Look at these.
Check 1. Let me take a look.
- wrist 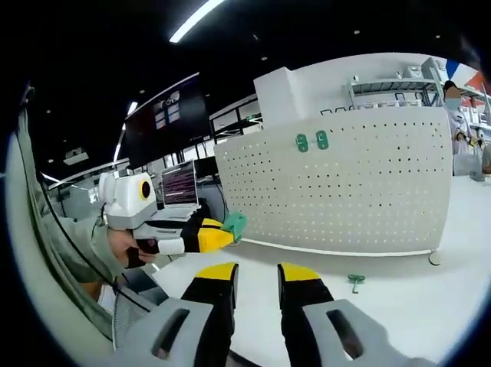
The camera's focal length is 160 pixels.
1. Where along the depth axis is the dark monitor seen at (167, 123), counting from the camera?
Looks like 67.3 cm.
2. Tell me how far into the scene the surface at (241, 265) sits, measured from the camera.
About 46.0 cm from the camera.
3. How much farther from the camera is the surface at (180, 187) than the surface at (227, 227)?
by 63.2 cm
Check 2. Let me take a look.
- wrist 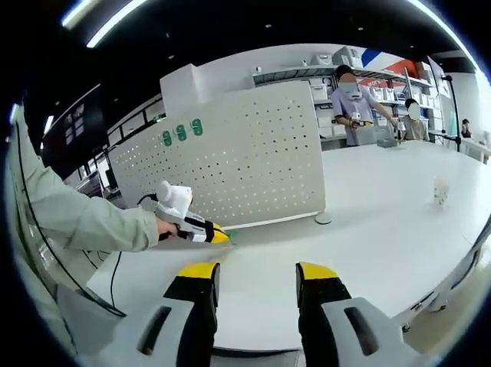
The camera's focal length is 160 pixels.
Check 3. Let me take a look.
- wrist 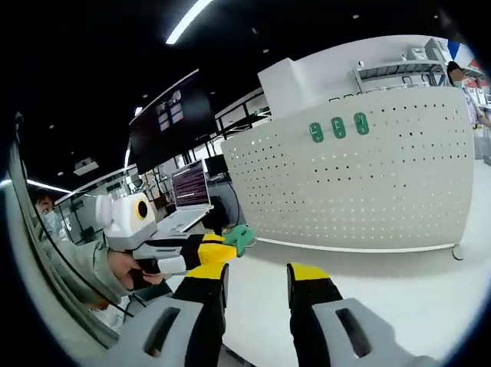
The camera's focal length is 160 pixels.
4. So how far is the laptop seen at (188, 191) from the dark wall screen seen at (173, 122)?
roughly 37.9 cm
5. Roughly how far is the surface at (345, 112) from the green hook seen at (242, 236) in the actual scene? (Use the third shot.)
Around 29.4 cm, point to point.
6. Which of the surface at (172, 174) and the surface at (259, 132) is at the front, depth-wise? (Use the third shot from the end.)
the surface at (259, 132)
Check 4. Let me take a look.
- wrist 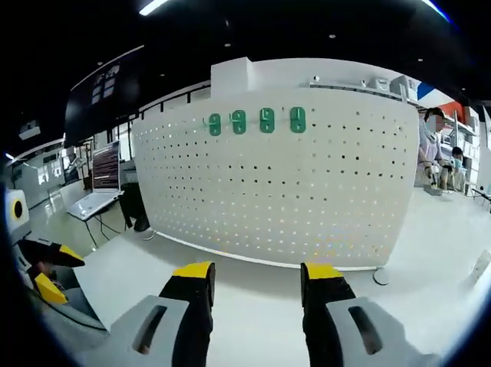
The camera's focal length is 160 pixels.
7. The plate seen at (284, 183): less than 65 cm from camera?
Yes.
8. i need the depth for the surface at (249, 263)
Around 36.2 cm.
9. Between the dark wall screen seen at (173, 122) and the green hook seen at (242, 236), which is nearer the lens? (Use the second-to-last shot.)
The green hook, it seems.
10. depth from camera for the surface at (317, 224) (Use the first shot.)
About 40.8 cm from the camera.
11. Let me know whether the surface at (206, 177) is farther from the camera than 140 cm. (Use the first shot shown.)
Yes.
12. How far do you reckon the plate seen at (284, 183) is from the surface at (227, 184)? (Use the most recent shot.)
Approximately 11.2 cm.
